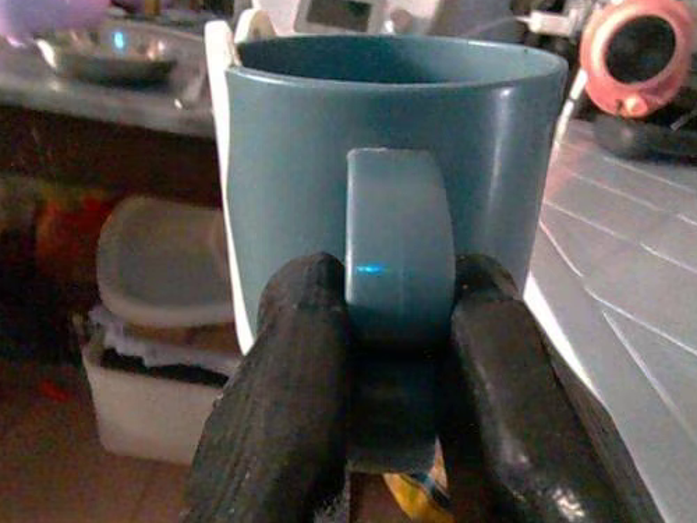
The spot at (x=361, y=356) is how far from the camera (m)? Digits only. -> 0.082
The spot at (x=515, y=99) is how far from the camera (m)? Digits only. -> 0.103
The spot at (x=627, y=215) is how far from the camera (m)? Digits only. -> 0.373
